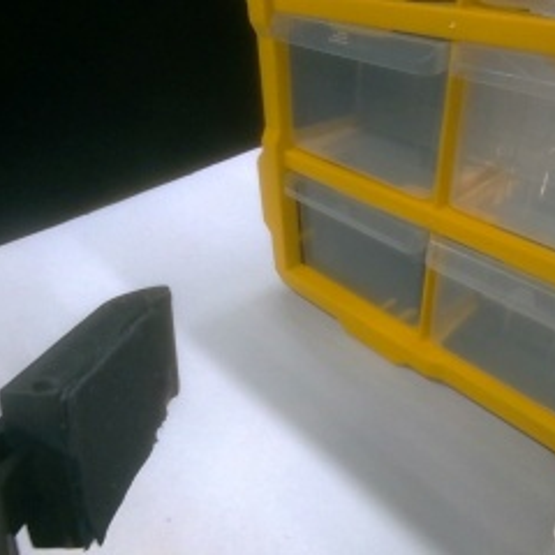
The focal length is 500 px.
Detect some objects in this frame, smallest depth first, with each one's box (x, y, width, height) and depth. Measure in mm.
clear plastic container: [273, 16, 176, 181], 279 mm
clear plastic container: [287, 176, 141, 148], 333 mm

